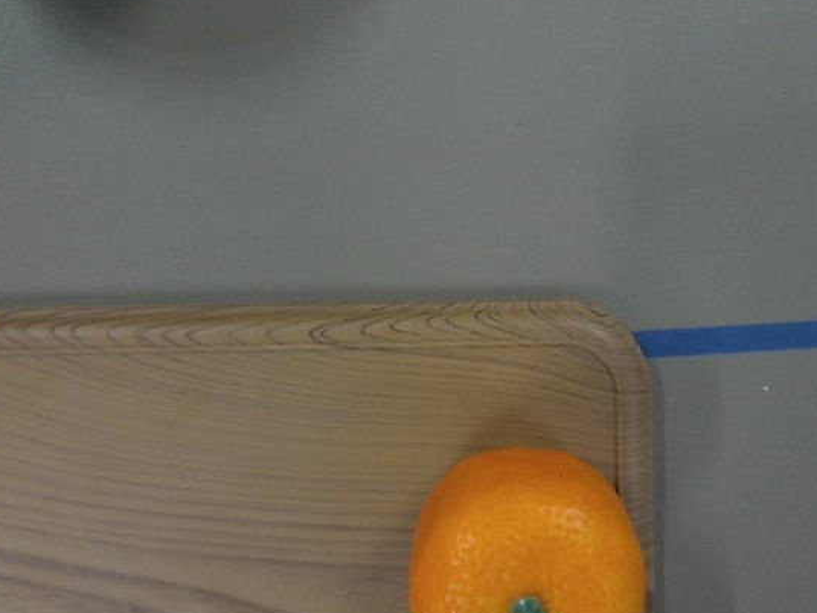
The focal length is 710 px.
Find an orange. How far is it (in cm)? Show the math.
Pixel: (525, 548)
Endpoints: (413, 542), (637, 542)
Size in pixels = 637 - 413 = 224 px
Physical size ≈ 6.5 cm
Distance = focal length * physical size / size in pixels = 710 * 6.5 / 224 = 20.6 cm
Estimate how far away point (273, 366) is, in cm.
24.4
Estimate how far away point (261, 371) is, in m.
0.244
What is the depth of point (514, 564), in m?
0.191
